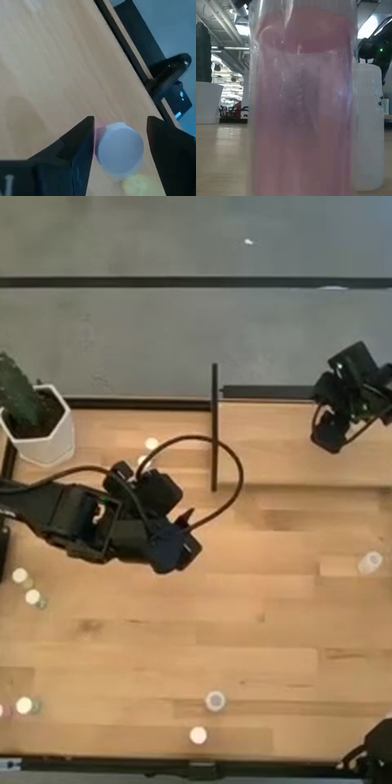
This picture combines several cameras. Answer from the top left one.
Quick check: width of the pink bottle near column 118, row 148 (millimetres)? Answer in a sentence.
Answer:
My estimate is 26 mm.
